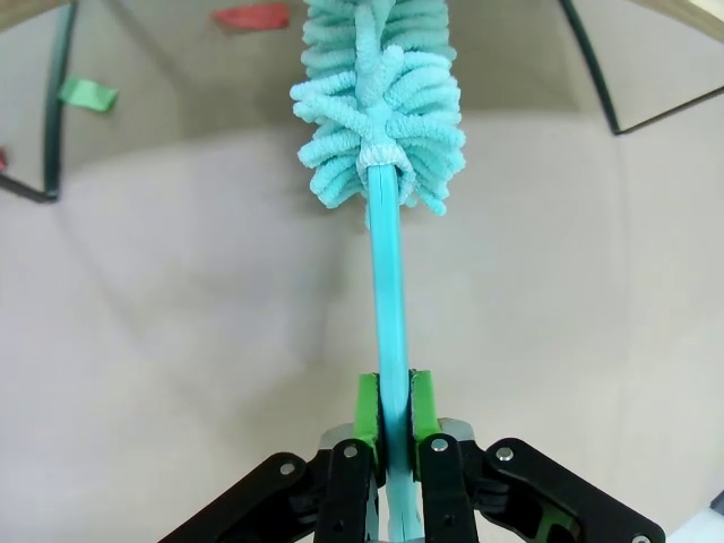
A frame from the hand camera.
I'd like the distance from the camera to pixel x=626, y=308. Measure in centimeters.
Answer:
That's 27 cm.
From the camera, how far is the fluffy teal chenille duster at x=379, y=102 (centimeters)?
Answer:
About 14 cm from the camera.
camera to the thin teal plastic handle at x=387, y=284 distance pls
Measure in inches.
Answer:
Approximately 5 in.
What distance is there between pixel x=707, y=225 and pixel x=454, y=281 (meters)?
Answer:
My estimate is 0.29 m.
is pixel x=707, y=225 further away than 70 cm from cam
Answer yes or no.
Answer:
no
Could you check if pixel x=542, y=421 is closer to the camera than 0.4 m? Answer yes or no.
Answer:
yes
